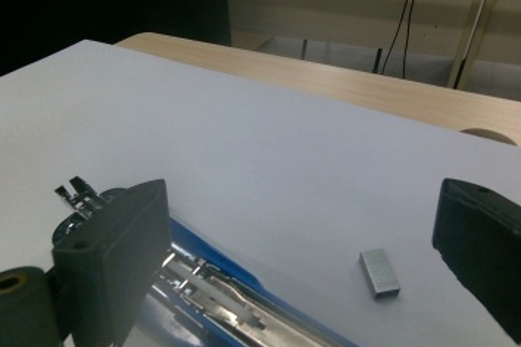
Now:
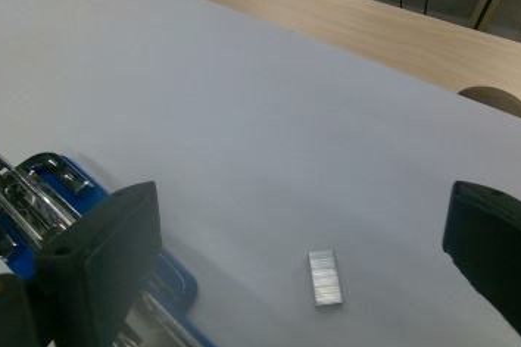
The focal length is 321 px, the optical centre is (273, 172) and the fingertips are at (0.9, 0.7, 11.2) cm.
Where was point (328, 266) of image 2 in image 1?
[380, 262]
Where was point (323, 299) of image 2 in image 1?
[381, 287]
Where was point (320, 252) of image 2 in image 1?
[370, 250]
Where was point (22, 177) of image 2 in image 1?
[104, 202]
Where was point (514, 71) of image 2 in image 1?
[496, 116]
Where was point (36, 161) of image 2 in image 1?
[109, 194]
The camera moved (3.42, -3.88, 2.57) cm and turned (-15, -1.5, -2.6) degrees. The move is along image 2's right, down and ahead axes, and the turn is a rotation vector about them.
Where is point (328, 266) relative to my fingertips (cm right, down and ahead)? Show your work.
Match in image 1: (380, 262)
Lens distortion: small
With the camera's turn undone = (380, 262) rotated by (15, 1.5, 2.6) degrees = (383, 181)
Disparity in y = 181 - 266 = -85 px
Pixels from centre = 181 - 172 = 9 px
Depth = (focal length * move down - pixels from centre * move ahead) / disparity = (321 * (-3.88) - 9 * 2.57) / (-85) = (-1245.48 - 23.13) / (-85) = -1268.61 / (-85) = 14.9 cm
Right of the camera = (x - centre x) * depth / focal length = (328 - 273) * 14.9 / 321 = 2.6 cm
Down from the camera = (y - centre y) * depth / focal length = (266 - 172) * 14.9 / 321 = 4.4 cm
From the fingertips = (right, down, depth) - fingertips = (2.6, 4.4, 14.9) - (0.9, 0.7, 11.2) = (1.7, 3.7, 3.7) cm
Is that point where the fingertips would close? no
